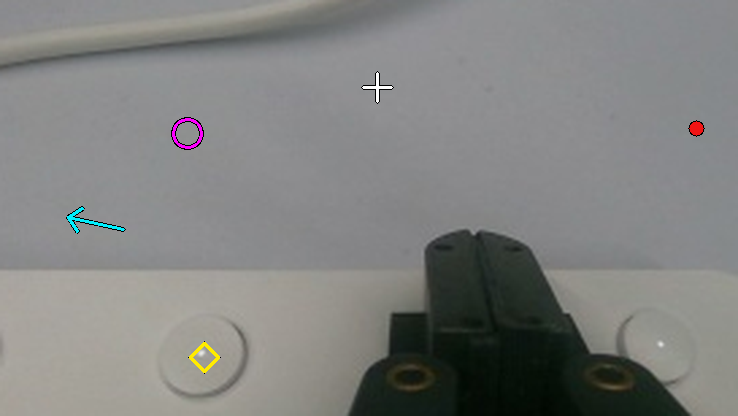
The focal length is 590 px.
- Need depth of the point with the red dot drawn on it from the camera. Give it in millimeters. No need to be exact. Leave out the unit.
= 177
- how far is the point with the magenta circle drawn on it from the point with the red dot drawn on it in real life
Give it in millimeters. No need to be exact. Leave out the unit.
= 151
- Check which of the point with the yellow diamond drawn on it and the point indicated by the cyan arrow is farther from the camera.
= point indicated by the cyan arrow
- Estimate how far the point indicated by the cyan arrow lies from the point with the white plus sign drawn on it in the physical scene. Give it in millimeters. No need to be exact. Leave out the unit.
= 90
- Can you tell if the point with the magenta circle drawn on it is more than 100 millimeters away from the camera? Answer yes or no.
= Yes.
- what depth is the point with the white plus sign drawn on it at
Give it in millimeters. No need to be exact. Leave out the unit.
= 177
